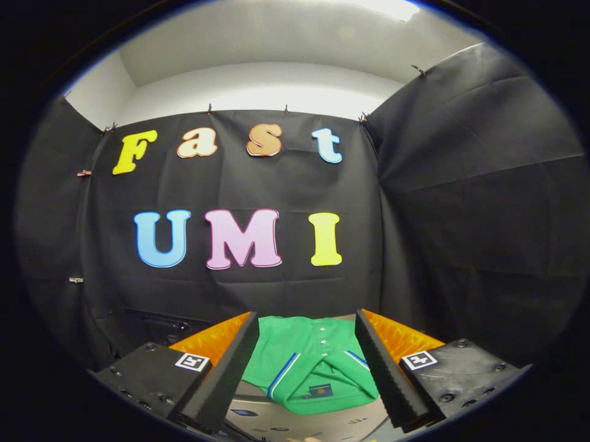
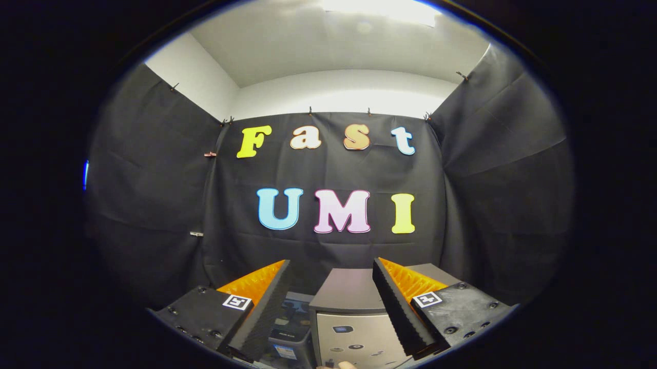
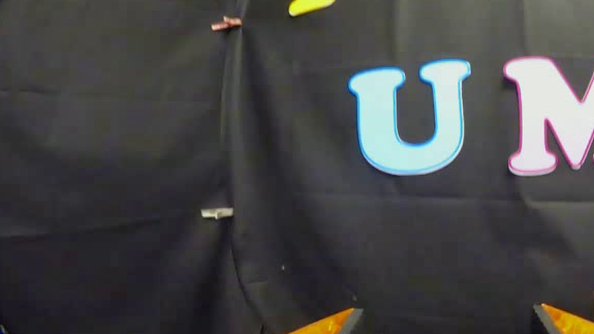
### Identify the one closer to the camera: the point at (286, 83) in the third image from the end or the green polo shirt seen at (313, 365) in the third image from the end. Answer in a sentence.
The green polo shirt seen at (313, 365) in the third image from the end is nearer the lens.

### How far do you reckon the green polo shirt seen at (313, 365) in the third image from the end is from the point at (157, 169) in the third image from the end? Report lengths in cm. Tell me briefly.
Around 118.9 centimeters, point to point.

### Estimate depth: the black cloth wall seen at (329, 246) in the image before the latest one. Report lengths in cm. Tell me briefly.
Approximately 98.6 centimeters.

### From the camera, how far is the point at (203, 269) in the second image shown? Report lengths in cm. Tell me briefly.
About 83.4 centimeters.

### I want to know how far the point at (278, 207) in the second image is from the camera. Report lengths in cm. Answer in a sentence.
Its depth is about 105.8 centimeters.

